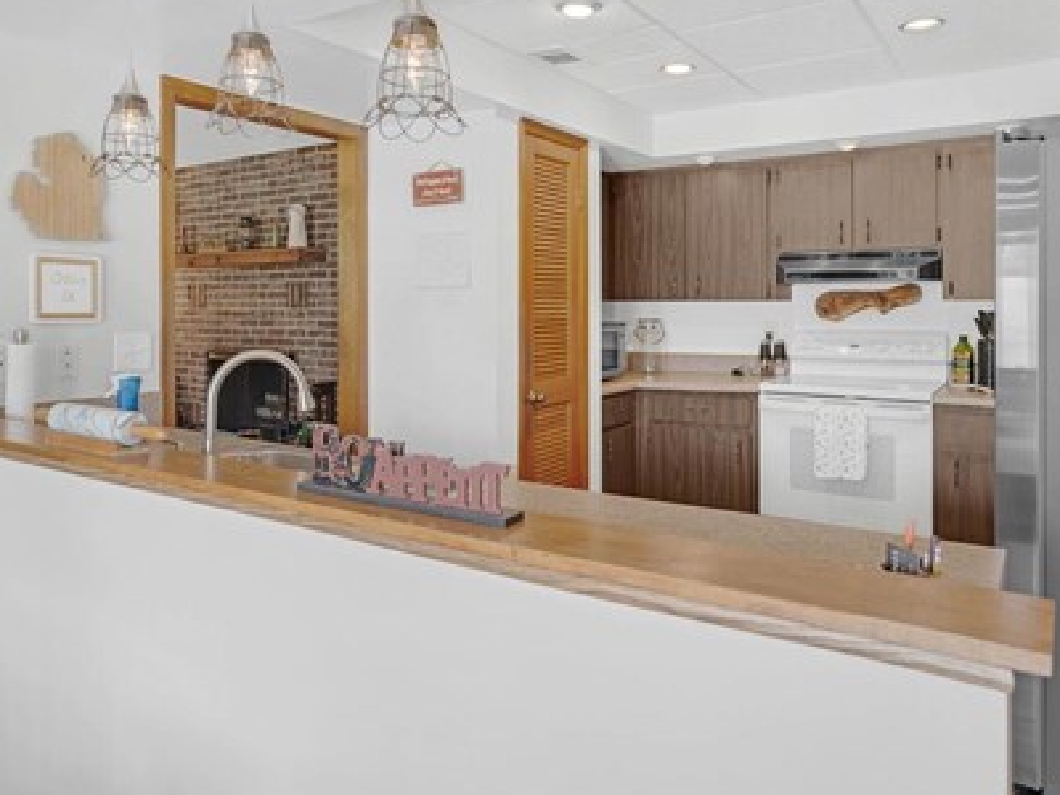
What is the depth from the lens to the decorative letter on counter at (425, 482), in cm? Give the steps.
Opposite edges: (311, 465), (523, 511)
Real span across the line of sight ≈ 35.8 cm
Span in the image = √((523 - 311)² + (511 - 465)²) = 217 px
Focal length ≈ 860 px
Distance = focal length × real span / span in the image = 860 × 35.8 / 217 = 141.9 cm
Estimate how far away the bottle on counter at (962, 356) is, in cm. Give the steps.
Opposite edges: (962, 334), (962, 384)
Real span across the line of sight ≈ 27.3 cm
Span in the image = 384 - 334 = 50 px
Distance = focal length × real span / span in the image = 860 × 27.3 / 50 = 469.6 cm
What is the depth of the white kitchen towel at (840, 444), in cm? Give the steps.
Opposite edges: (840, 405), (840, 481)
Real span across the line of sight ≈ 38.9 cm
Span in the image = 481 - 405 = 76 px
Distance = focal length × real span / span in the image = 860 × 38.9 / 76 = 440.2 cm
